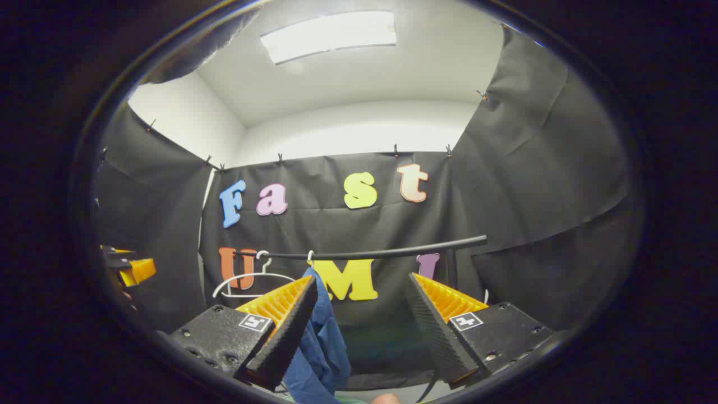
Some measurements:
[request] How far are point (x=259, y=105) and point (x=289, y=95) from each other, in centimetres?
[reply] 49.5
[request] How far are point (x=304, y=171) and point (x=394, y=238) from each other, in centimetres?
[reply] 73.8
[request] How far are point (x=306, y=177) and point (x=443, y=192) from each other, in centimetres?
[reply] 86.8
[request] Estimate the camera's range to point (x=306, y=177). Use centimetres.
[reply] 111.4
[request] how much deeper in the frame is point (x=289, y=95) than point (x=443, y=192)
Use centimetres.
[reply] 84.9
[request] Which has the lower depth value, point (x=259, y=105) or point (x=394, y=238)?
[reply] point (x=394, y=238)
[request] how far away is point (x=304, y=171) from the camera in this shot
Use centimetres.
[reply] 113.2
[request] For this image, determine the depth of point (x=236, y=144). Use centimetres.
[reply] 201.5
